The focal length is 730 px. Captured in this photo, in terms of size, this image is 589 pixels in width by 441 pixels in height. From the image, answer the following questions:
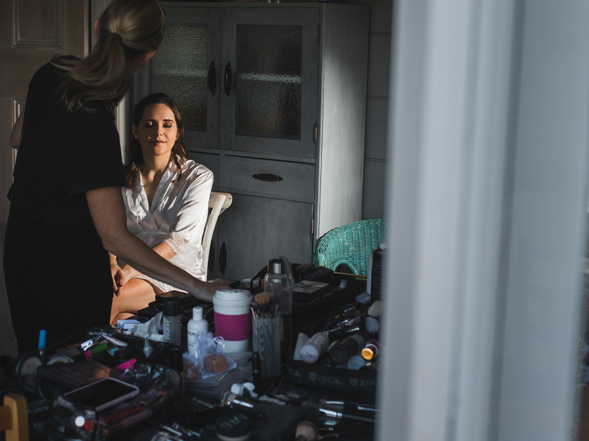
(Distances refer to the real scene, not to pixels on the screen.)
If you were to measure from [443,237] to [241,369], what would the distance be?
107cm

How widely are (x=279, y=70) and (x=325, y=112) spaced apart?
0.30m

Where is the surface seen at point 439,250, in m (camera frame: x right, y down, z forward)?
(0.11, 0.02, 0.59)

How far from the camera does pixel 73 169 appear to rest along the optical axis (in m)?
1.81

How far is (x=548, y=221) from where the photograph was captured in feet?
2.02

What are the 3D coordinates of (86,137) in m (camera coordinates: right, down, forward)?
(-0.52, -0.21, 1.82)

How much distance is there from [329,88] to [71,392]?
2.25 metres

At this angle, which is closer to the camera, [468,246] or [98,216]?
[468,246]

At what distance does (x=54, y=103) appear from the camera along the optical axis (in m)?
1.86

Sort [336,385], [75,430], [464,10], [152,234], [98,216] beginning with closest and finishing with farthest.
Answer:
[464,10]
[75,430]
[336,385]
[98,216]
[152,234]

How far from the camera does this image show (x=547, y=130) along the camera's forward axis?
61 cm

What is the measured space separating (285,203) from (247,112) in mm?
476

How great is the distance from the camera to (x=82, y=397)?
4.44ft

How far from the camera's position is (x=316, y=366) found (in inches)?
60.6

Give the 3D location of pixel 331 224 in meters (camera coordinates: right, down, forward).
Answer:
(0.17, 0.02, 3.48)

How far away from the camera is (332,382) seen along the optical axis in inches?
60.0

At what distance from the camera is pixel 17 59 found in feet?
11.2

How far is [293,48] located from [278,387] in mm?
2132

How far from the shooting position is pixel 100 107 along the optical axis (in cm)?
186

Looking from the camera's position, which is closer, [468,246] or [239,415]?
[468,246]

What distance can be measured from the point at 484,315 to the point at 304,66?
2.82m

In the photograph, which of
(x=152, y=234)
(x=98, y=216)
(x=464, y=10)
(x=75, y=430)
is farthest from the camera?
(x=152, y=234)

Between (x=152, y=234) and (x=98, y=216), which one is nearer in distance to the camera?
(x=98, y=216)
